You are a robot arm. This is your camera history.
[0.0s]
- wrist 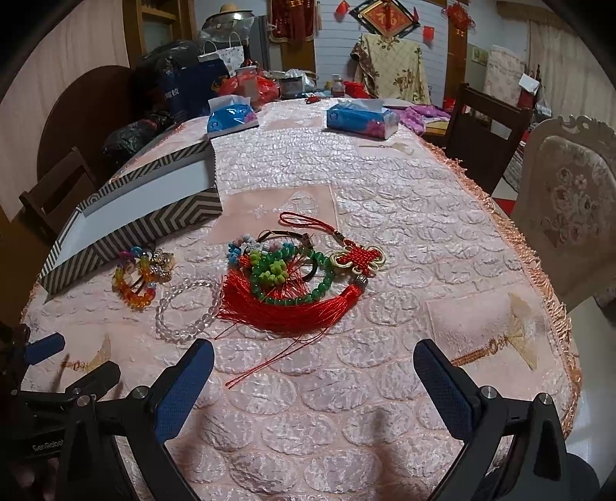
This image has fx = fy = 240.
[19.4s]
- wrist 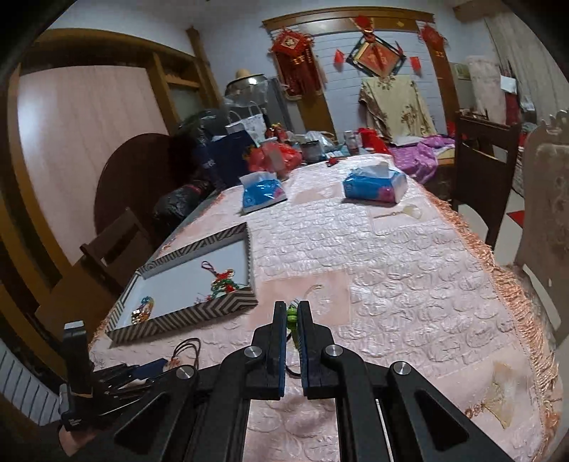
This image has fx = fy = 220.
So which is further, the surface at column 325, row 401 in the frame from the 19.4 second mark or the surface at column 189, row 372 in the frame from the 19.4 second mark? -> the surface at column 325, row 401 in the frame from the 19.4 second mark
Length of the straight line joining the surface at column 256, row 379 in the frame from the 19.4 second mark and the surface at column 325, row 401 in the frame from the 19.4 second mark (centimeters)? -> 14.7cm
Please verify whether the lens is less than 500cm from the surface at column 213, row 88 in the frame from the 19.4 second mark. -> yep
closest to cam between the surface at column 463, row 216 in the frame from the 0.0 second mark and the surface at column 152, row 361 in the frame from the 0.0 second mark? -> the surface at column 152, row 361 in the frame from the 0.0 second mark
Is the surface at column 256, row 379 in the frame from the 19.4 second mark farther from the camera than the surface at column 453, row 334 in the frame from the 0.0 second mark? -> nope
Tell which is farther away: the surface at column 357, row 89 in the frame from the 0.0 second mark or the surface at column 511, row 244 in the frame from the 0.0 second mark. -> the surface at column 357, row 89 in the frame from the 0.0 second mark
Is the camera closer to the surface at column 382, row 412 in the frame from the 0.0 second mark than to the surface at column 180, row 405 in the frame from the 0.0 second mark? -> nope
